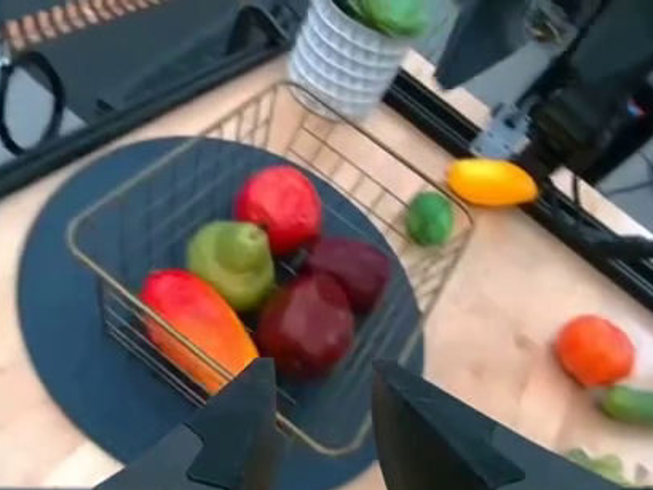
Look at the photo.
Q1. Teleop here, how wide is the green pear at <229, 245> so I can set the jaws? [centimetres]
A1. 7.6 cm

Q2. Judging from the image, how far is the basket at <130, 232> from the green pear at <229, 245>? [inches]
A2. 4.6 in

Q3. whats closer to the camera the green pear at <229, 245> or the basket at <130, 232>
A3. the green pear

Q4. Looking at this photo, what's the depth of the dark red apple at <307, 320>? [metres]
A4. 0.404 m

